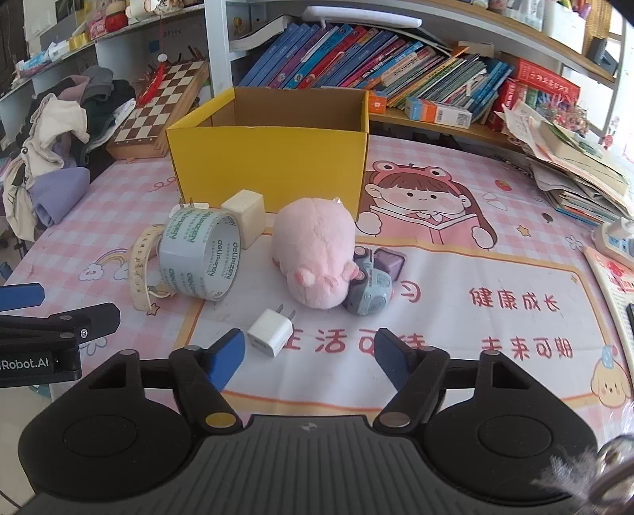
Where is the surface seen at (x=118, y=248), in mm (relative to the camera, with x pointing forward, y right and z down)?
(334, -248, -21)

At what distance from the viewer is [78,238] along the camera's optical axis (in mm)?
350

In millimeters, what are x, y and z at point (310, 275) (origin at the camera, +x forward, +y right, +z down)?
(229, 3, 9)

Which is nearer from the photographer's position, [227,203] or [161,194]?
[227,203]

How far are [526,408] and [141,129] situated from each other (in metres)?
0.659

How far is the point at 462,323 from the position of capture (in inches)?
10.23

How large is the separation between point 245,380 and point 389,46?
2.185ft

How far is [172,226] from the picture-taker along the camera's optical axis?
0.234 m

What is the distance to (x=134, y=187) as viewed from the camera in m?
0.438

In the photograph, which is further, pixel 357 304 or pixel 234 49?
pixel 234 49

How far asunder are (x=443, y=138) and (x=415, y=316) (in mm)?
511

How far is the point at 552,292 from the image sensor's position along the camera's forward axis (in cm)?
28.2

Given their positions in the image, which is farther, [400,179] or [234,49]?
[234,49]

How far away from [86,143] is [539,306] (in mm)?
799

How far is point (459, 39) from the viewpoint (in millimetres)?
538

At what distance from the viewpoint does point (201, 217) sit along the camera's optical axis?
0.239m

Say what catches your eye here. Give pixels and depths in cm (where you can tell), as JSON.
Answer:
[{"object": "blue-grey toy", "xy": [368, 295], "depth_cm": 24.4}, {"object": "small white charger", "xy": [271, 332], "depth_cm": 23.0}, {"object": "power strip", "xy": [614, 237]}, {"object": "purple cube", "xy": [388, 261], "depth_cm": 26.9}, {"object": "plush", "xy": [317, 253], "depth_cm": 23.3}]

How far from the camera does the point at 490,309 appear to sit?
270 millimetres
